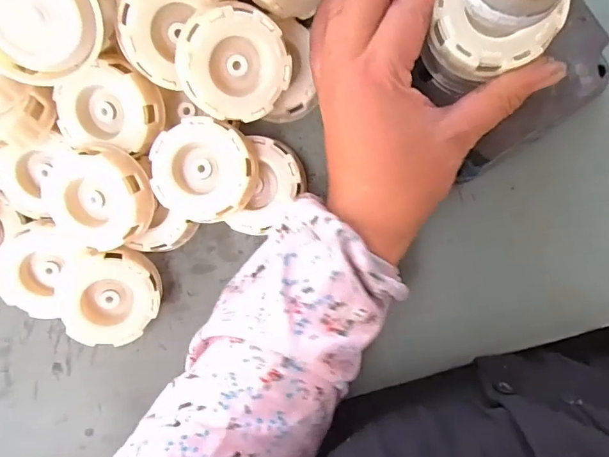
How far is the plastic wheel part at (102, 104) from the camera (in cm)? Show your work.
Edges: (55, 104), (164, 104)
Physical size ≈ 6.4 cm
Size in pixels = 164 - 55 = 109 px
Focal length ≈ 470 px
Depth = focal length × physical size / size in pixels = 470 × 6.4 / 109 = 27.6 cm
